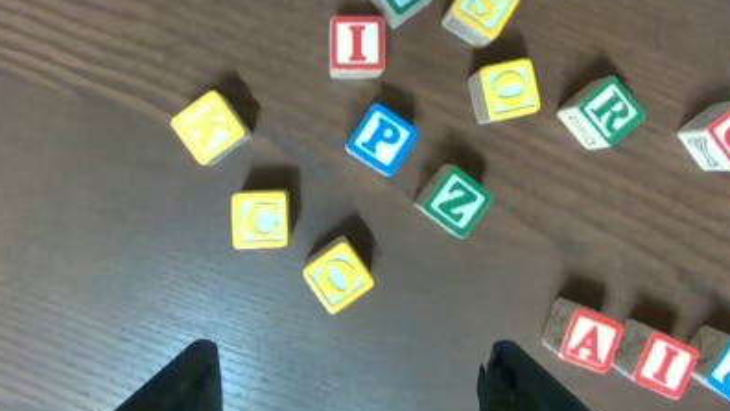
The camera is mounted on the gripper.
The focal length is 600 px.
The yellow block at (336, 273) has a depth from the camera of thirteen inches.
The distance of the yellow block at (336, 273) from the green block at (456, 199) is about three inches.
